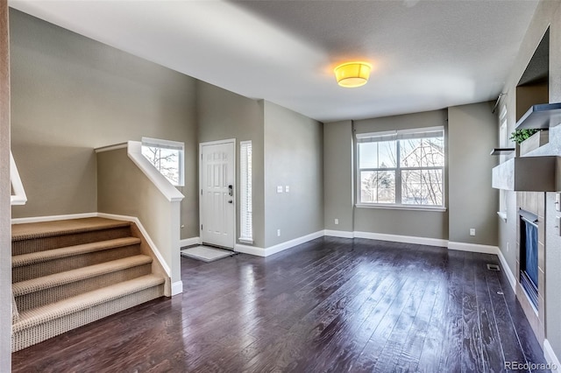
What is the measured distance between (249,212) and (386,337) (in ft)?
10.5

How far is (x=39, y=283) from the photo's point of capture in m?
2.51

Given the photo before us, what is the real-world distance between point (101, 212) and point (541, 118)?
4981 mm

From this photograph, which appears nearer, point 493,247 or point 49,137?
point 49,137

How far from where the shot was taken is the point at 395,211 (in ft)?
19.3

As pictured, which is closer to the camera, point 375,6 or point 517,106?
point 375,6

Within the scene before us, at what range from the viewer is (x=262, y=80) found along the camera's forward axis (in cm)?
387

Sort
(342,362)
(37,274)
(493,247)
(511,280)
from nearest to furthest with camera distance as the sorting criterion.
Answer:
(342,362)
(37,274)
(511,280)
(493,247)

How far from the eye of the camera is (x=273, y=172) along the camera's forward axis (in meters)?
5.06

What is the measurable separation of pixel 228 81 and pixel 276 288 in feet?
9.10

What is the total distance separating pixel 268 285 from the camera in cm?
349

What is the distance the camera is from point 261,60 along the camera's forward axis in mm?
3234

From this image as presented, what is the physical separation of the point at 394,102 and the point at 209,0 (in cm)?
366

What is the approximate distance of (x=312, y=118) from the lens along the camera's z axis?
6195mm

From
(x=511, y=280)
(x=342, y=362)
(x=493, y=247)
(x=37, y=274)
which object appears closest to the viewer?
(x=342, y=362)

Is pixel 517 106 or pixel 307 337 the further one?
pixel 517 106

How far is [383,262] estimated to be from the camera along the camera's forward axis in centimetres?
444

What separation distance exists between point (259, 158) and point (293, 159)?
926mm

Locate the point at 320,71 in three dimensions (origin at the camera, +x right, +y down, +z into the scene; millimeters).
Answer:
(484, -1400, 3510)

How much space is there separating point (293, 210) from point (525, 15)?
4.12m

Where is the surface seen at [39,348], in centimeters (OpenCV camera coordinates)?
(-182, 122, 217)

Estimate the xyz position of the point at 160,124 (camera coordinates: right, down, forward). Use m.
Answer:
(-2.18, -1.13, 5.27)

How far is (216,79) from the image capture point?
384 centimetres
